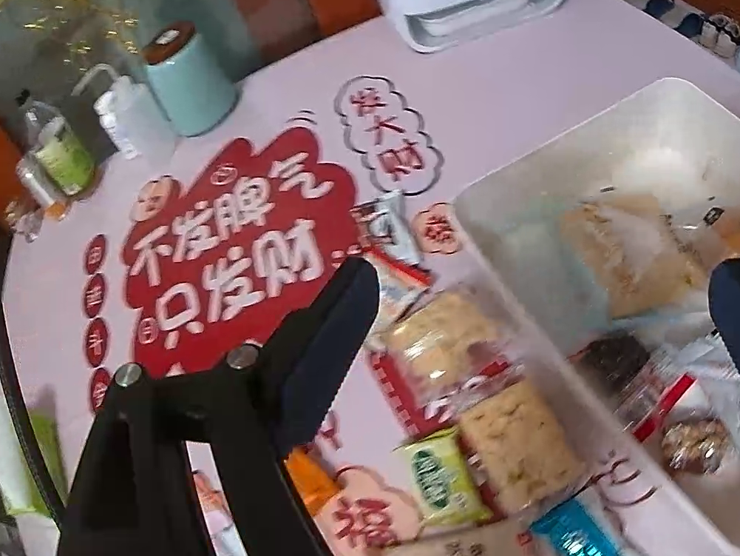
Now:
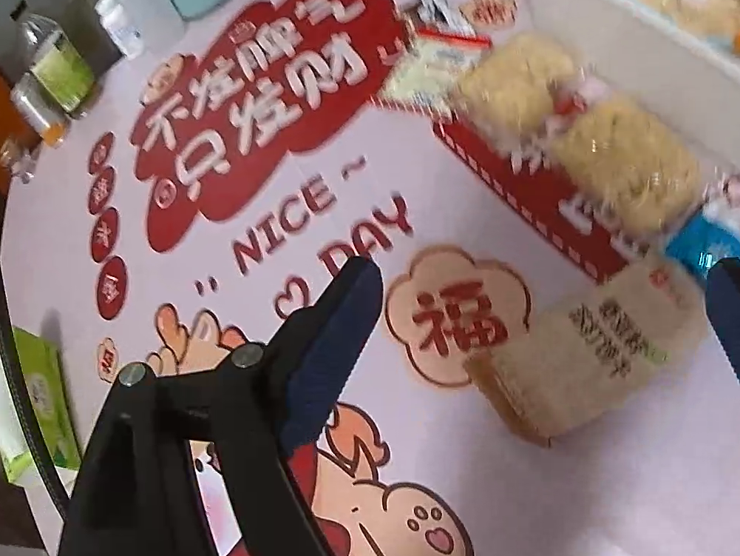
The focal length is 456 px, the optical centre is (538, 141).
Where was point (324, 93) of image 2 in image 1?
[282, 282]
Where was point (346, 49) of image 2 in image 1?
[306, 240]
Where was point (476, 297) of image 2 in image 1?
[382, 512]
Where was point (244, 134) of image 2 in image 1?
[214, 301]
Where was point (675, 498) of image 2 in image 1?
out of view
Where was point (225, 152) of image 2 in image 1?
[197, 313]
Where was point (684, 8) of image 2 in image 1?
[626, 276]
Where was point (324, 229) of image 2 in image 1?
hidden
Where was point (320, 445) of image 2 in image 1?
out of view
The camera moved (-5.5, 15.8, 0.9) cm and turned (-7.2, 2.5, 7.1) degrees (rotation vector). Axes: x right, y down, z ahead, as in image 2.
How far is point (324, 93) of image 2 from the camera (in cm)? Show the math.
Same point in image 1: (282, 282)
Lens distortion: too large to triangulate
Estimated depth ≈ 35.8 cm
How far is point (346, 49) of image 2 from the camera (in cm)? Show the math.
Same point in image 1: (306, 240)
Lens distortion: too large to triangulate
Estimated depth ≈ 39.0 cm
